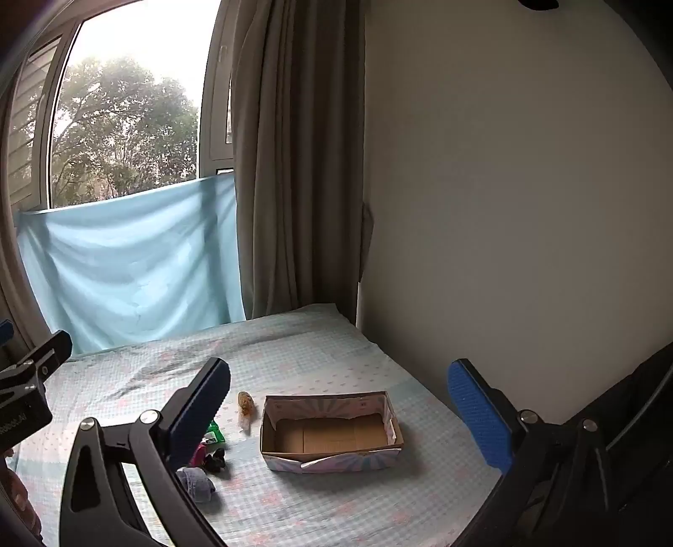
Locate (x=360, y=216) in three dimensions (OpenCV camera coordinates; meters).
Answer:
(0.103, -0.305, 1.097)

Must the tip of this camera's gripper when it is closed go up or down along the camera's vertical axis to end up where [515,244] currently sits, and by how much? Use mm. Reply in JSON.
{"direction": "up", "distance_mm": 144}

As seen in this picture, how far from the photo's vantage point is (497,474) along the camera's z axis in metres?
0.42

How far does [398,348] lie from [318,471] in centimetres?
69.1

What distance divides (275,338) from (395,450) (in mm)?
622

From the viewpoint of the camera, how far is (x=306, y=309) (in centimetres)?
110.3

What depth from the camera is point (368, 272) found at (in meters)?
1.19

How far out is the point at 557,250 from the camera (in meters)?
0.43

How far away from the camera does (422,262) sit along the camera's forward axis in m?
0.86

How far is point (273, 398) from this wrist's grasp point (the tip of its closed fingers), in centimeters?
54.7

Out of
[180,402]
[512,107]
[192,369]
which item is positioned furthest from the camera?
[192,369]

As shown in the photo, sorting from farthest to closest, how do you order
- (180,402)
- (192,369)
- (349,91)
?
(349,91) > (192,369) > (180,402)

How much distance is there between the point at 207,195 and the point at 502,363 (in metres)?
1.28

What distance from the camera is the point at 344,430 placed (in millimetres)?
602

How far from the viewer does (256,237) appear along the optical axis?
949 millimetres

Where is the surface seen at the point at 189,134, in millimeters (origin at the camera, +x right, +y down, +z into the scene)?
(-658, -678, 860)

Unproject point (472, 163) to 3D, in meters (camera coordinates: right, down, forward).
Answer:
(0.380, -0.342, 0.590)

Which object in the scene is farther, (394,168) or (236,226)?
(236,226)

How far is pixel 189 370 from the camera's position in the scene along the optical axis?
2.513 feet

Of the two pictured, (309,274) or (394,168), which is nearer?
(394,168)

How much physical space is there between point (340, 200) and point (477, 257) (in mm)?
650

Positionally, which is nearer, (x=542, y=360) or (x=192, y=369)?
(x=542, y=360)

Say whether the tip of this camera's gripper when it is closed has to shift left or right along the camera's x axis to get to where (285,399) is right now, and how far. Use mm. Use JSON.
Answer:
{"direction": "left", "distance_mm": 130}

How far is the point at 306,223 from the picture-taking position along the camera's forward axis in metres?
1.07

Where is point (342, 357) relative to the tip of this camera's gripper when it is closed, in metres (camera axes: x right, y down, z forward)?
(0.017, 0.212, 0.752)

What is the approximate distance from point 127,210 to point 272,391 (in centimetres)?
97.5

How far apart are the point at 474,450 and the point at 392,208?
873mm
